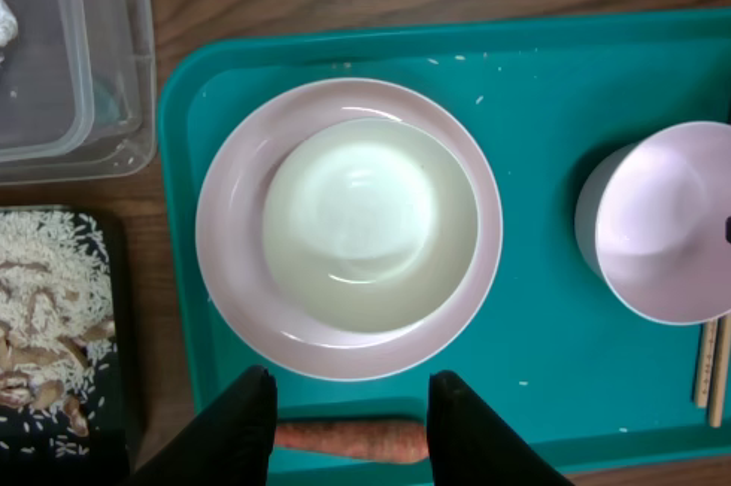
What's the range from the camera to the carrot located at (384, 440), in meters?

approximately 0.31m

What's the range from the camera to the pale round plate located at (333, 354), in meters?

approximately 0.31m

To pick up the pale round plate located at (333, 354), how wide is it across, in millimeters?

approximately 187mm

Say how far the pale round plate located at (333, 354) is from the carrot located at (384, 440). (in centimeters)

approximately 7cm

